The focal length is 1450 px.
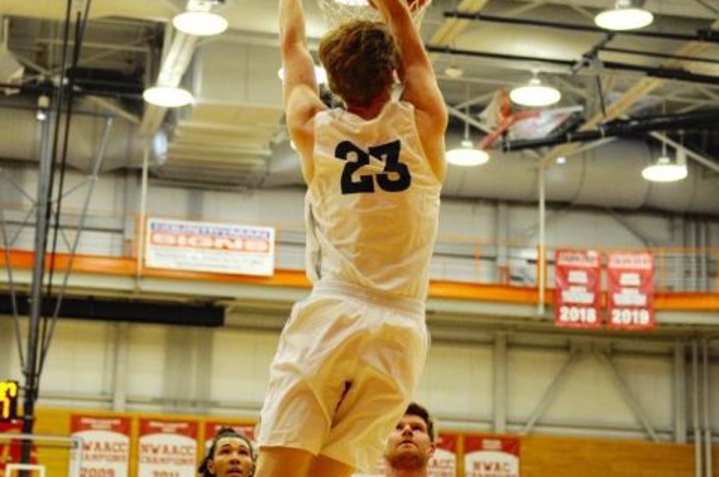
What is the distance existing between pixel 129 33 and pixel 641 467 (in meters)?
12.5

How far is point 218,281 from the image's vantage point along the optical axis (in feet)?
83.1

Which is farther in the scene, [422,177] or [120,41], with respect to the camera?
[120,41]

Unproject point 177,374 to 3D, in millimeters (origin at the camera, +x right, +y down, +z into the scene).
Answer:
(-3484, 2605, 27677)

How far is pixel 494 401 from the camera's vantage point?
2883 cm

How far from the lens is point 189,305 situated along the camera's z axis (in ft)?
89.0

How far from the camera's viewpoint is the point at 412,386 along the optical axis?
4.48 metres

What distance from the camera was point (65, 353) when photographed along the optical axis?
2710 centimetres

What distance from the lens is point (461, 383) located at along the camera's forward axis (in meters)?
28.8

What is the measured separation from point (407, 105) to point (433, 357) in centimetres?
2393

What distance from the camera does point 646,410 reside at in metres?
29.5

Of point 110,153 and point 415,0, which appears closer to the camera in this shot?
point 415,0

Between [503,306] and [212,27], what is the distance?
10.2 metres

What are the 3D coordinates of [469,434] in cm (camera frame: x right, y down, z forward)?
(198, 355, 2631)

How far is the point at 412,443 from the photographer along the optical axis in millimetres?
5853

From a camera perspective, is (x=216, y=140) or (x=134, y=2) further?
(x=216, y=140)

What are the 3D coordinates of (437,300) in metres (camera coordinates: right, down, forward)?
(1.41, 1.13, 26.34)

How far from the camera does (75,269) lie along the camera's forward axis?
25.1 metres

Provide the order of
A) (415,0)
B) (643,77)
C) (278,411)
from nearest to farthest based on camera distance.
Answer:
(278,411)
(415,0)
(643,77)

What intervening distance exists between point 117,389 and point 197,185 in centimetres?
444

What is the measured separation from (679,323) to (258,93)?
371 inches

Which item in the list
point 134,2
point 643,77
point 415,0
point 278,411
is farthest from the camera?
point 643,77

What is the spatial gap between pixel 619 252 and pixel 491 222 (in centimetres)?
444
